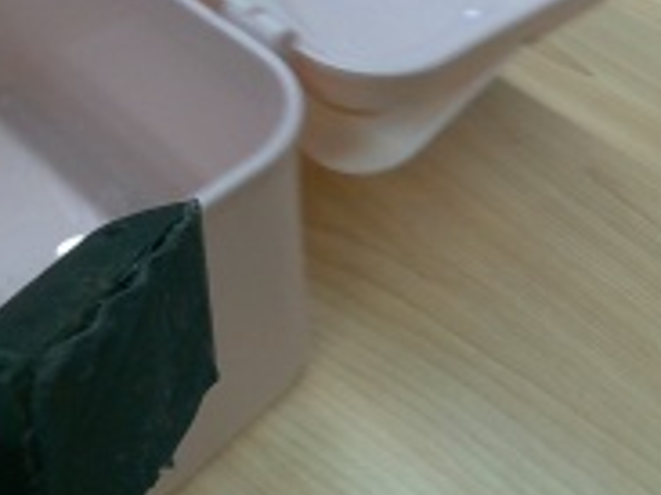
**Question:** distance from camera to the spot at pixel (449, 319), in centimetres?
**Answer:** 29.7

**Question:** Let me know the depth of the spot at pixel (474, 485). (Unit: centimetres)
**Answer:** 26.1

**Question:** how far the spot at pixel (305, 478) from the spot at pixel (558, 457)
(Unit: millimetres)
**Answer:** 85

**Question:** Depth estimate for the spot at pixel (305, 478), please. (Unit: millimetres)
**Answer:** 267

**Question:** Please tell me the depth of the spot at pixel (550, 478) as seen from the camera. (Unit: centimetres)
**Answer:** 26.0

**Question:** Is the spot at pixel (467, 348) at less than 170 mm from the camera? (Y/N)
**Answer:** N.

